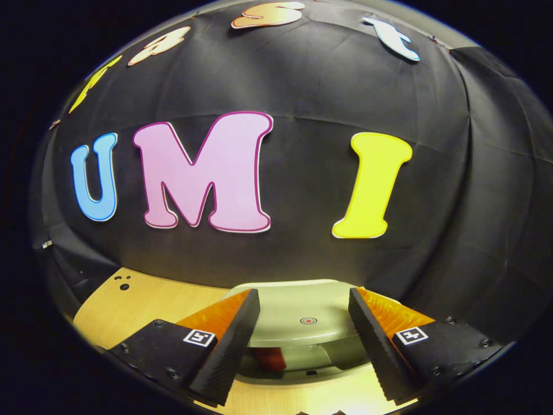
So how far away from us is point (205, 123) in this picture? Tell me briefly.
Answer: Roughly 346 mm from the viewpoint.
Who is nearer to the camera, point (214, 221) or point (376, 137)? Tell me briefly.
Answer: point (376, 137)
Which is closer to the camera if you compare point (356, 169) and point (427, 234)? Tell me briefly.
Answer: Point (356, 169), it seems.
